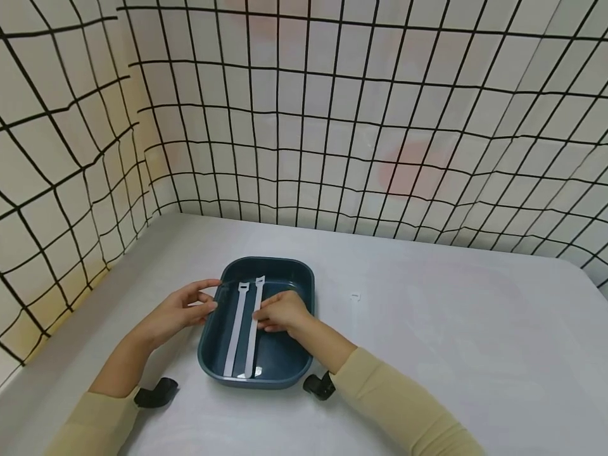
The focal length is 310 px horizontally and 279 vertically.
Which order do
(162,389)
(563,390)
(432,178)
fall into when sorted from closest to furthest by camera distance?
(162,389) < (563,390) < (432,178)

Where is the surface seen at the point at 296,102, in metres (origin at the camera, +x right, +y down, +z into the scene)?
(-0.014, -0.268, 0.591)

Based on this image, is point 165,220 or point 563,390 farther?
point 165,220

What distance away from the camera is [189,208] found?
79.1 centimetres

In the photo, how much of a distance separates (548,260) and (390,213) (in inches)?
14.36

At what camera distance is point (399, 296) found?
1.898 feet

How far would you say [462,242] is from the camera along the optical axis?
772 mm

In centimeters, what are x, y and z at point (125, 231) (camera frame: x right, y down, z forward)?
(-35.9, 0.7, 61.0)

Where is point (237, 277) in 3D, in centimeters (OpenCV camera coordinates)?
(-12.6, 10.4, 57.7)

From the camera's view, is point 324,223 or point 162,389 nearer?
point 162,389

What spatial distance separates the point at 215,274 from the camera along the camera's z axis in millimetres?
615

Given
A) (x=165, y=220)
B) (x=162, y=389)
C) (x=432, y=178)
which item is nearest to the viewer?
(x=162, y=389)

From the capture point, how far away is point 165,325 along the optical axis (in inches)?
16.48

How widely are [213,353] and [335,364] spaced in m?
0.20

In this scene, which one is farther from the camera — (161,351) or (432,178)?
(432,178)

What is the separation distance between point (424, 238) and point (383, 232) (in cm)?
9.9

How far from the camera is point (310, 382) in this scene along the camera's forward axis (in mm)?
424

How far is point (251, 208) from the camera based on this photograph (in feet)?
2.60

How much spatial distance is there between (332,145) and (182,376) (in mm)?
536

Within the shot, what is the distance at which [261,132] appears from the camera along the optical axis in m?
0.64

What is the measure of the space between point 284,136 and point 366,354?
48.4cm

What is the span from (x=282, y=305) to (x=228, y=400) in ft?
0.53

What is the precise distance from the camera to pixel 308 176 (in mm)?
712
